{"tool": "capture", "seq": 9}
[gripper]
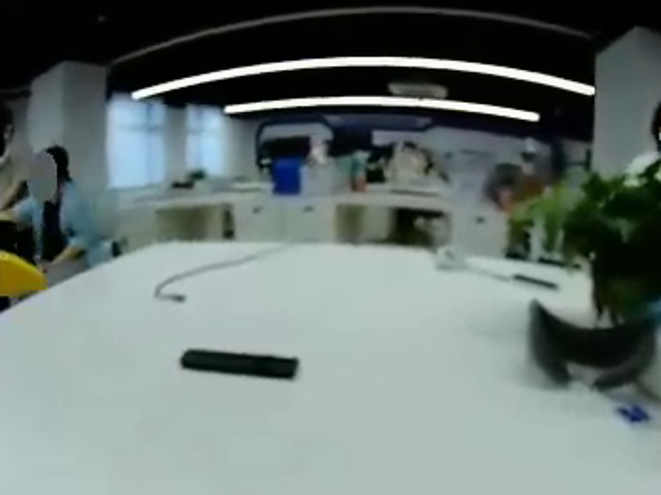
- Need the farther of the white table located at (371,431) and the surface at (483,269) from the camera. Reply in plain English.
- Between the surface at (483,269) and the white table located at (371,431), the one that lies farther from the camera is the surface at (483,269).
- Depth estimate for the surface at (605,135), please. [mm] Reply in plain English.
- The camera sees the surface at (605,135) at a depth of 2618mm.
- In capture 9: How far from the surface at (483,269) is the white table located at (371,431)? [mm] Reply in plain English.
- The white table located at (371,431) and the surface at (483,269) sit about 688mm from each other.
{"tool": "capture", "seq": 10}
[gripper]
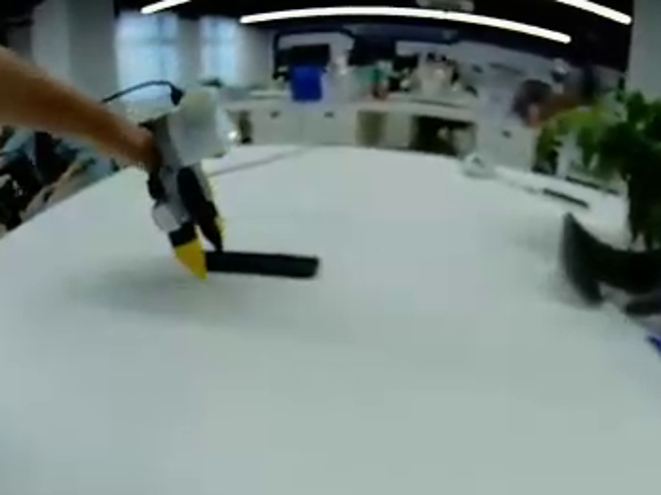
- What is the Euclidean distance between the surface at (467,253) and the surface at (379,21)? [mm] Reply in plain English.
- From the surface at (467,253) to the surface at (379,21) it is 4521mm.
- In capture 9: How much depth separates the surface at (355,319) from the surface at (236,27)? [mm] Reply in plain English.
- Seen from the camera, the surface at (236,27) lies further off than the surface at (355,319) by about 2912mm.
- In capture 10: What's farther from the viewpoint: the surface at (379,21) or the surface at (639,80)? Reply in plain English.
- Ranking the surface at (379,21) and the surface at (639,80) by depth, the farther comes out as the surface at (379,21).
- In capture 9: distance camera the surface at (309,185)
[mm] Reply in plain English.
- The estimated depth of the surface at (309,185) from the camera is 3243mm.
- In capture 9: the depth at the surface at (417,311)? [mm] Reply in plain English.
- From where the picture was taken, the surface at (417,311) is about 642mm away.
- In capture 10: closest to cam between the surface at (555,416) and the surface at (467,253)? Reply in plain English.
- Comparing how far the surface at (555,416) and the surface at (467,253) are from the camera, the nearer is the surface at (555,416).
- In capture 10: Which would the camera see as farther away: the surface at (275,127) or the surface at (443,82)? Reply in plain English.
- Of the surface at (275,127) and the surface at (443,82), the one with the larger depth is the surface at (443,82).
